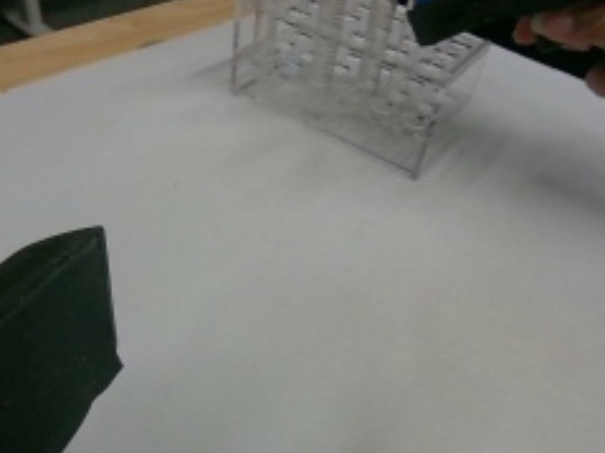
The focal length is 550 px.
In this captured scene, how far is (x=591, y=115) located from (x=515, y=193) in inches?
6.54

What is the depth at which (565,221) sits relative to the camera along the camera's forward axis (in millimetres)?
351

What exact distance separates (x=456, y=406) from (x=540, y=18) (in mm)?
212

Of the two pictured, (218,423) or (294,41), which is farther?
(294,41)

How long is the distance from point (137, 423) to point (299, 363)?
7.2cm

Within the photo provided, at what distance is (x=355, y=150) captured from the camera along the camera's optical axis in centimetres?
37.6

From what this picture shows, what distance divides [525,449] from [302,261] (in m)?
0.14

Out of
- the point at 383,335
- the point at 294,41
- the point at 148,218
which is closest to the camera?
the point at 383,335

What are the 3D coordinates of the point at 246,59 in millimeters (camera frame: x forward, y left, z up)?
(392, 39, 118)

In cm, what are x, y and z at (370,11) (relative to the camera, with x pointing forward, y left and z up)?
(35.7, -4.5, 14.0)

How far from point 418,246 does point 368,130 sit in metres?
0.10

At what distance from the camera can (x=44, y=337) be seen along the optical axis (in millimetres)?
73

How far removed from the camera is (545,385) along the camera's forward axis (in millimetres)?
252

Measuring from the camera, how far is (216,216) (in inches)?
12.16

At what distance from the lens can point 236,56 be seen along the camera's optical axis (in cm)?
38.8

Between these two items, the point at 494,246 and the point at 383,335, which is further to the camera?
the point at 494,246

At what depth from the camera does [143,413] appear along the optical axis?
0.22m

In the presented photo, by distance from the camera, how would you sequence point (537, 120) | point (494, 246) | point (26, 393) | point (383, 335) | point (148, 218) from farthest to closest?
point (537, 120) → point (494, 246) → point (148, 218) → point (383, 335) → point (26, 393)

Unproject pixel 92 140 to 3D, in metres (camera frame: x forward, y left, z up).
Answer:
(0.345, 0.130, 0.053)

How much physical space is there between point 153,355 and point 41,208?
11.3cm

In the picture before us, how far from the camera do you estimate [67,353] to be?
0.255 ft

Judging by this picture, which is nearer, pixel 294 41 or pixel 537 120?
pixel 294 41

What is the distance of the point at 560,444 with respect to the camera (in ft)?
0.76
